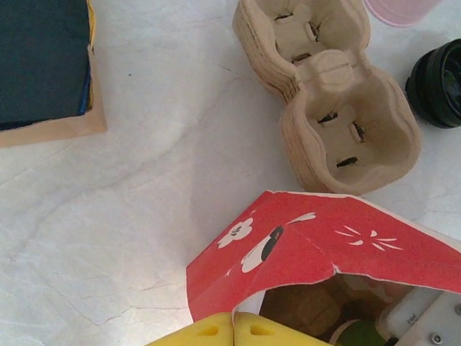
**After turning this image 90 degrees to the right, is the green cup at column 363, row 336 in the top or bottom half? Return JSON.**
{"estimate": "bottom"}

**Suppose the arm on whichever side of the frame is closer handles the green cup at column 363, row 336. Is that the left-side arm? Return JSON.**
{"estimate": "no"}

